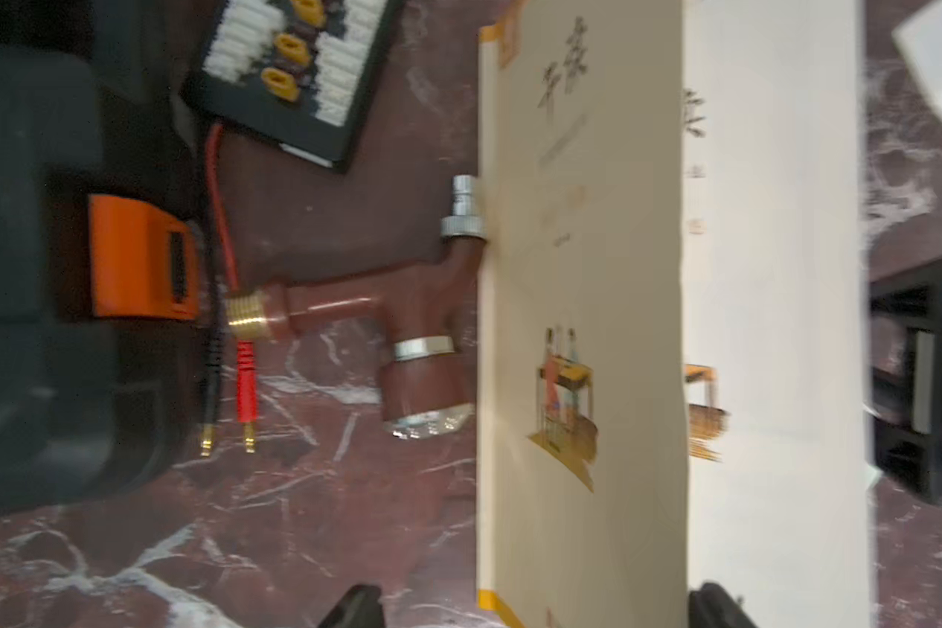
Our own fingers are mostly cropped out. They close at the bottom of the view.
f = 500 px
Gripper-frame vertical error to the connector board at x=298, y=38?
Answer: Up by 9.2 centimeters
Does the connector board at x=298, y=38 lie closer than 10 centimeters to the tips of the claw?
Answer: No
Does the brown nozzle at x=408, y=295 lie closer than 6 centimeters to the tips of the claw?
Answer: No
